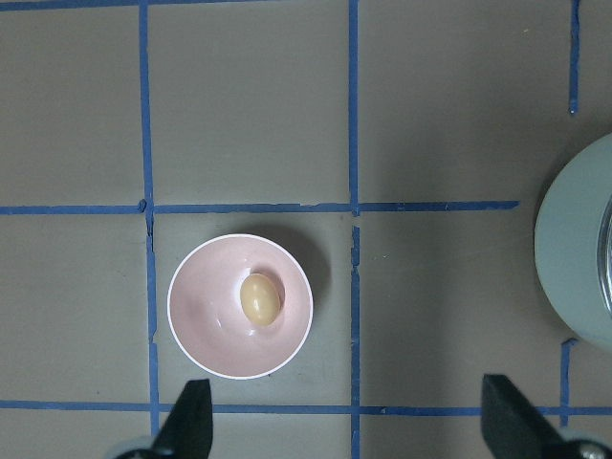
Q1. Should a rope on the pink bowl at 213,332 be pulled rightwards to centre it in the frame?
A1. yes

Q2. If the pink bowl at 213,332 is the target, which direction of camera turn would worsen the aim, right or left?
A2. right

